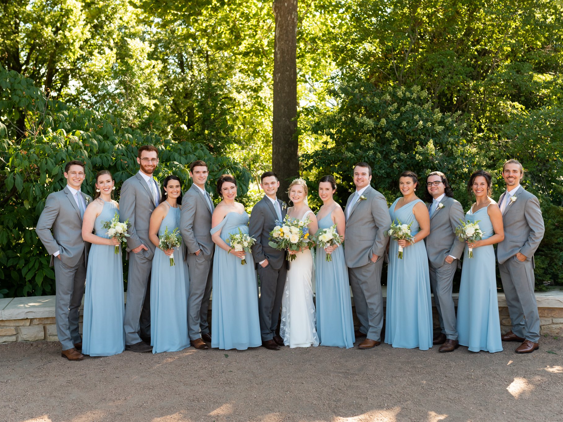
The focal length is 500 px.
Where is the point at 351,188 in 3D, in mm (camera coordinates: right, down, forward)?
(1350, -426, 9545)

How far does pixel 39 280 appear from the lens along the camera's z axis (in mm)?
6274

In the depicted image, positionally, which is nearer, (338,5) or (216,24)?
(338,5)

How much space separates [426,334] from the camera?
5.65m

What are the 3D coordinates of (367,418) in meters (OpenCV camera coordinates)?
(0.69, 1.68, 4.01)

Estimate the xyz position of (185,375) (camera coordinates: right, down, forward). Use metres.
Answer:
(-0.96, 1.64, 4.97)

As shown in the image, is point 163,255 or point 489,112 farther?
point 489,112

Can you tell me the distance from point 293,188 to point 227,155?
880cm

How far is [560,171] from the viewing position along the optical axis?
25.5ft

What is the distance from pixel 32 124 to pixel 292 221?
385cm

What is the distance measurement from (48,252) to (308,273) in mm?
2876

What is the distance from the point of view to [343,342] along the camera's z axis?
576cm

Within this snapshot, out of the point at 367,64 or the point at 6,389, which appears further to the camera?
the point at 367,64

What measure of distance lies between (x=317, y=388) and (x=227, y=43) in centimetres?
1227

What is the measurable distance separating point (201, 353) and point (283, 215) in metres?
1.83

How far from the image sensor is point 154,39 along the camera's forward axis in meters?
15.9

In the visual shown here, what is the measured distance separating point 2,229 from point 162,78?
10548mm

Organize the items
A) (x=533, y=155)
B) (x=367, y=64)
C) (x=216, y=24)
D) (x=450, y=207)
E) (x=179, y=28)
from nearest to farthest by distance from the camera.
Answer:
1. (x=450, y=207)
2. (x=533, y=155)
3. (x=367, y=64)
4. (x=216, y=24)
5. (x=179, y=28)

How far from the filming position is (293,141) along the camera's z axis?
974cm

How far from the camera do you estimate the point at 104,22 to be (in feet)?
49.4

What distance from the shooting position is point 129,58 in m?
14.2

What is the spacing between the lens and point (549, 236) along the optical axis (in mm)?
6537

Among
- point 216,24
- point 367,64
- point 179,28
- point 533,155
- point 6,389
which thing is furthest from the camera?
point 179,28
